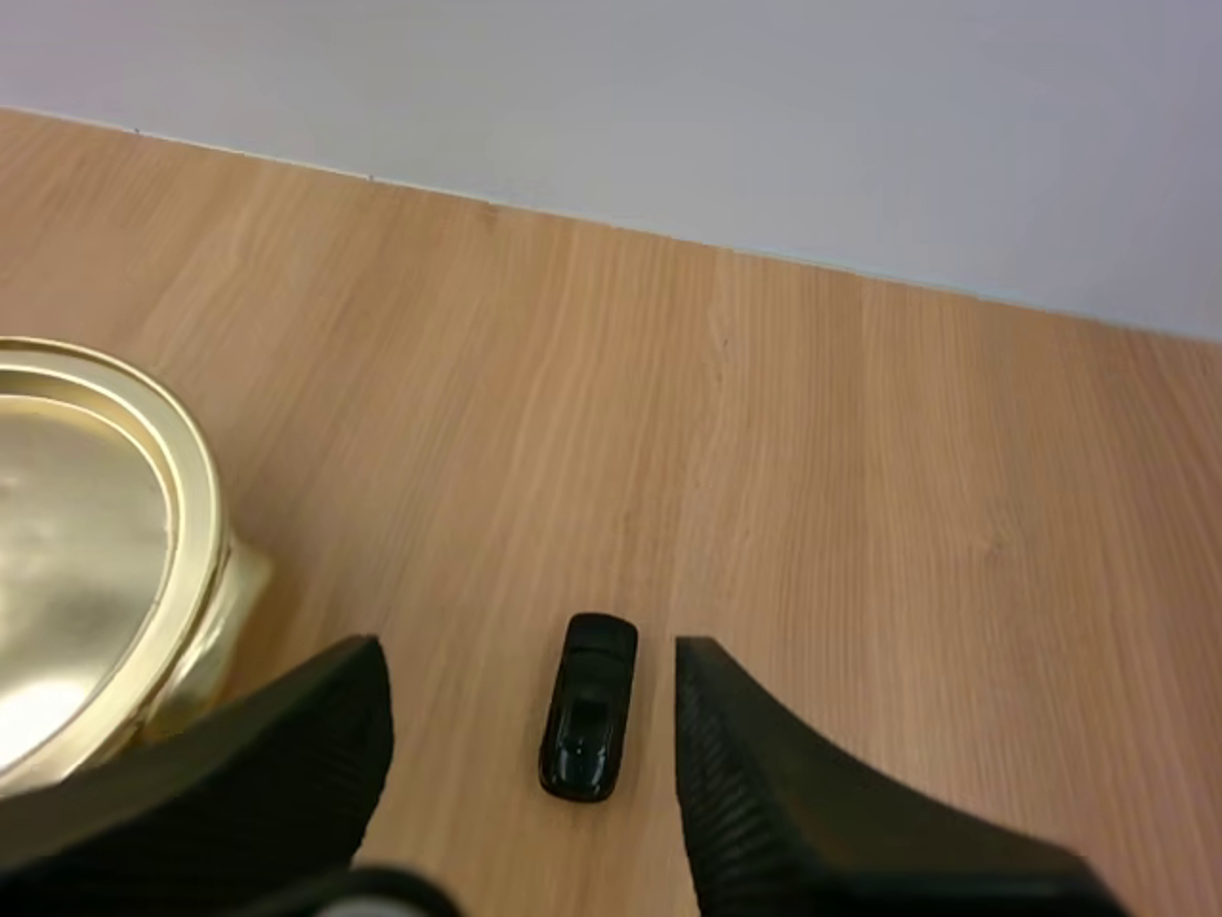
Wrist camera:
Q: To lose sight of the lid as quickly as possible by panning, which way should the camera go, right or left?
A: Right
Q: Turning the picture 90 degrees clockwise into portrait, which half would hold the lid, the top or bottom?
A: Top
